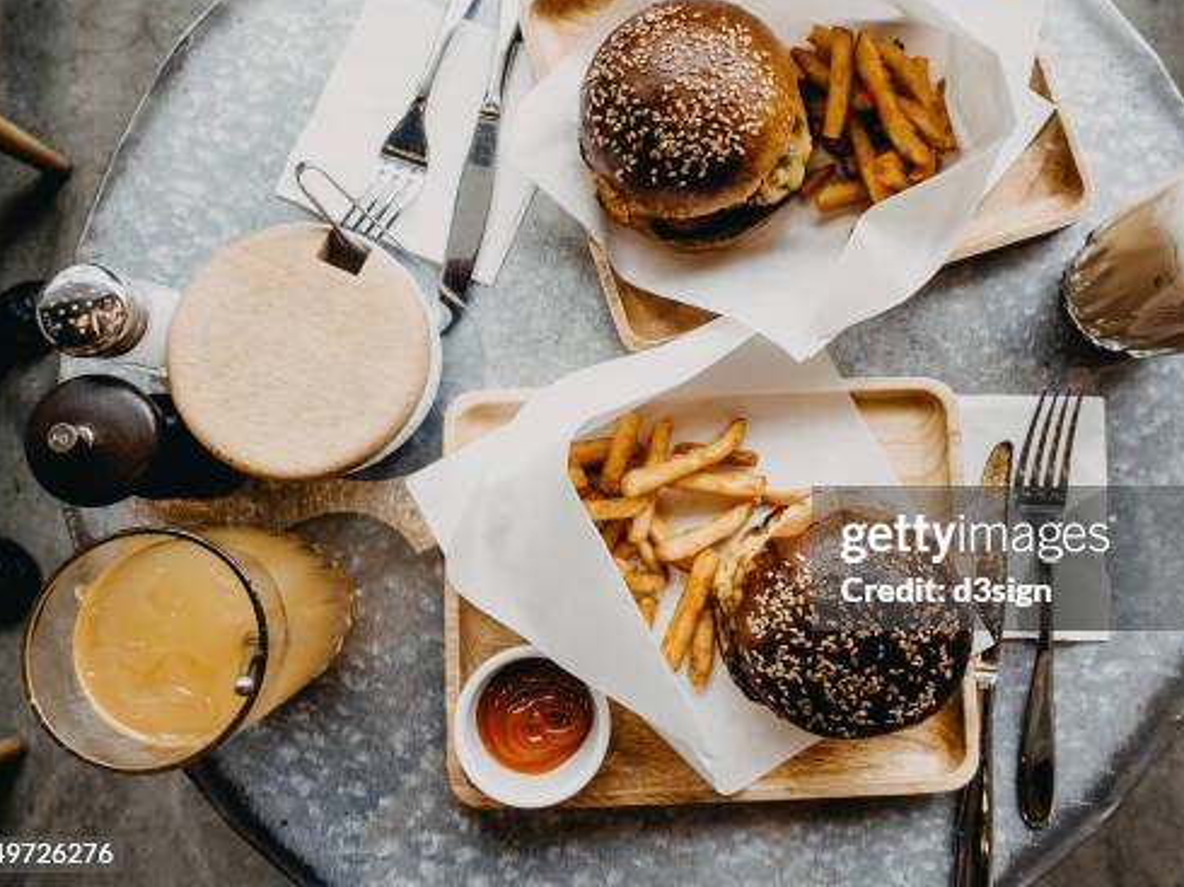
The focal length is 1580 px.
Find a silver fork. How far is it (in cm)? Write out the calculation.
Location: (1042, 508)
Endpoints: (1032, 827), (1052, 392)
Span in the image = sqrt((1052 - 1032)**2 + (827 - 392)**2) = 435 px
Real span ~ 19.7 cm
Depth = focal length * real span / span in the image = 1580 * 19.7 / 435 = 71.6 cm
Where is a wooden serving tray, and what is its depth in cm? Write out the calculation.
Location: (805, 772)
Endpoints: (448, 719), (970, 685)
Span in the image = sqrt((970 - 448)**2 + (719 - 685)**2) = 523 px
Real span ~ 23.6 cm
Depth = focal length * real span / span in the image = 1580 * 23.6 / 523 = 71.3 cm
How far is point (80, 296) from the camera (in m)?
0.64
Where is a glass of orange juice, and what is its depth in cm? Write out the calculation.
Location: (180, 641)
Endpoints: (27, 692), (351, 583)
Span in the image = sqrt((351 - 27)**2 + (692 - 583)**2) = 342 px
Real span ~ 14.3 cm
Depth = focal length * real span / span in the image = 1580 * 14.3 / 342 = 66.1 cm
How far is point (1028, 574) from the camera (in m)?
0.71
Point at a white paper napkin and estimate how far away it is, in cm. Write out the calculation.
Location: (385, 102)
Endpoints: (361, 13), (489, 283)
Span in the image = sqrt((489 - 361)**2 + (283 - 13)**2) = 299 px
Real span ~ 14.1 cm
Depth = focal length * real span / span in the image = 1580 * 14.1 / 299 = 74.5 cm
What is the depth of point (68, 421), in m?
0.64
